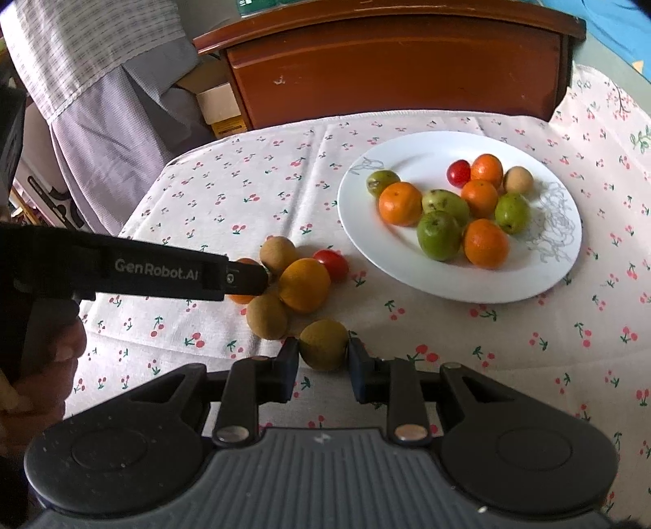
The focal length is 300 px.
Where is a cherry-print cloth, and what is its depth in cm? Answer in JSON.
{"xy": [575, 346], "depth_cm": 13.2}
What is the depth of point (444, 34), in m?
0.24
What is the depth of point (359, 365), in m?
0.10
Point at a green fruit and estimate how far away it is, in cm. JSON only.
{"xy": [437, 230], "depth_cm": 17.2}
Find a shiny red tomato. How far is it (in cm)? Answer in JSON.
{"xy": [457, 173], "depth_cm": 22.3}
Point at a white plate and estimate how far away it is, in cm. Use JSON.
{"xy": [543, 254], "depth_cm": 16.8}
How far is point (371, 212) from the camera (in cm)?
22.4
